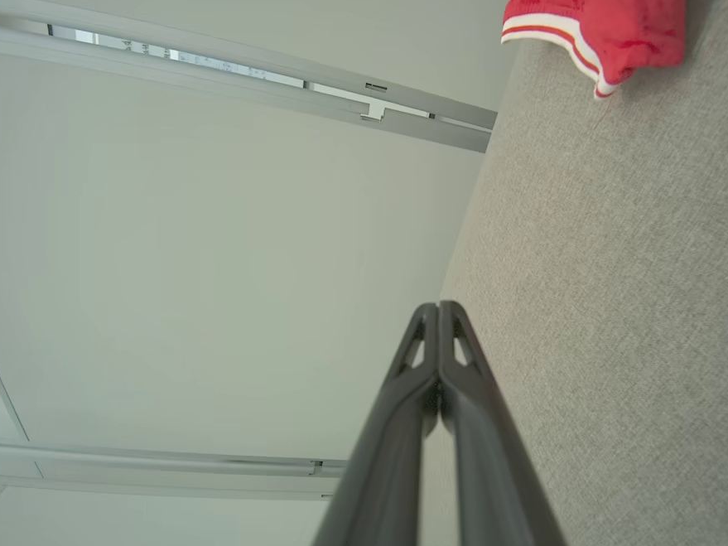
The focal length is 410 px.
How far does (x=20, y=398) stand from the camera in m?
1.121

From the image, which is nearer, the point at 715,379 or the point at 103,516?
the point at 715,379

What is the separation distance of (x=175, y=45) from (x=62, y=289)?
0.575 m

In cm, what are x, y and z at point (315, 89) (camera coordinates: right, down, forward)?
(-7.9, -30.7, 70.4)

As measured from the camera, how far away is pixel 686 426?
139 millimetres

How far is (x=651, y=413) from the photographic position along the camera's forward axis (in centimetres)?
15.5

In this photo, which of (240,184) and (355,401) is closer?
(240,184)

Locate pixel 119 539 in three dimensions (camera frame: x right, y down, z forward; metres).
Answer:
(-0.613, 0.674, 1.085)

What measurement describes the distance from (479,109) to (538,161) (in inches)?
18.69

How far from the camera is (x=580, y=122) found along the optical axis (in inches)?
9.11

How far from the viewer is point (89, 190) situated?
0.812 m

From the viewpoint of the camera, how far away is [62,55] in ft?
2.254

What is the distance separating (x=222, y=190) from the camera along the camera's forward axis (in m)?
0.800

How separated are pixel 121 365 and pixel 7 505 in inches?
22.96

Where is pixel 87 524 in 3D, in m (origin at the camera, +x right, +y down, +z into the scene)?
(-0.714, 0.654, 1.124)

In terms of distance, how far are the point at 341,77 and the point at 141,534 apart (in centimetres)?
119.4

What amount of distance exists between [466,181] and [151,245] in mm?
632

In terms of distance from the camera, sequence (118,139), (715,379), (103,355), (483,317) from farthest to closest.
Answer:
(103,355) > (118,139) > (483,317) > (715,379)

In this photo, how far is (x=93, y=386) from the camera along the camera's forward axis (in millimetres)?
1089

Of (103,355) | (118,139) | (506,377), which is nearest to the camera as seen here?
(506,377)

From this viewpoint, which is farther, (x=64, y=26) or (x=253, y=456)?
(x=253, y=456)

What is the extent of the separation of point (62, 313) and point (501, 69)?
3.373 ft

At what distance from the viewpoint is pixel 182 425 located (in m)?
1.154
